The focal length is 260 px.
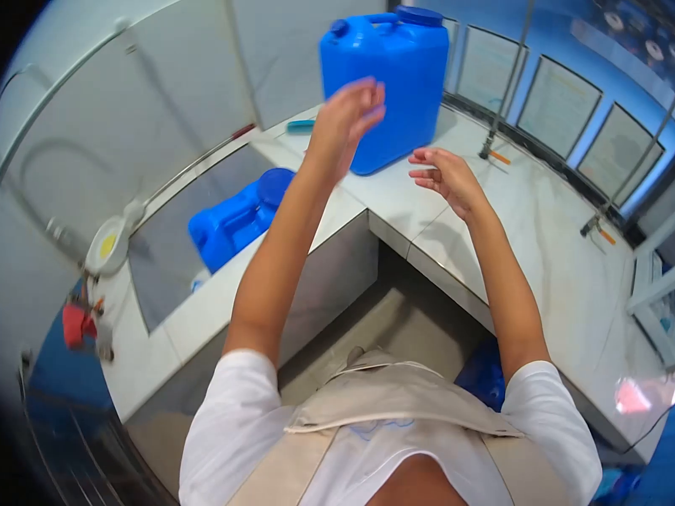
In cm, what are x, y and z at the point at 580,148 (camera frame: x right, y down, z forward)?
(77.8, -35.0, 51.1)

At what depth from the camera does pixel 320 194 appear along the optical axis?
0.936 ft

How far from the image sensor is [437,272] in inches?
22.36

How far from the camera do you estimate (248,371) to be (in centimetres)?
23.1

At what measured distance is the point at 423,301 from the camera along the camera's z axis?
53.52 inches

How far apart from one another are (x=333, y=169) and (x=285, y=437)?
27.1cm

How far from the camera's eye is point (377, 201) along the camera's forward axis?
646 millimetres

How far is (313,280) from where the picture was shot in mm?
711

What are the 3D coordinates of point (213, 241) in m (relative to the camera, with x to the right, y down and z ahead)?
(-0.296, -0.027, 0.570)

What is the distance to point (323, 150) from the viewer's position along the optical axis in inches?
10.16

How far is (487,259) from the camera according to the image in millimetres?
315

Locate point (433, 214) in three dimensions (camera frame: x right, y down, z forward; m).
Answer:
(0.235, -0.095, 0.605)

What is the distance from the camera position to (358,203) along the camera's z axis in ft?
2.128

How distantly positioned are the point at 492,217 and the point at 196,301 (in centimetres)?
65.1
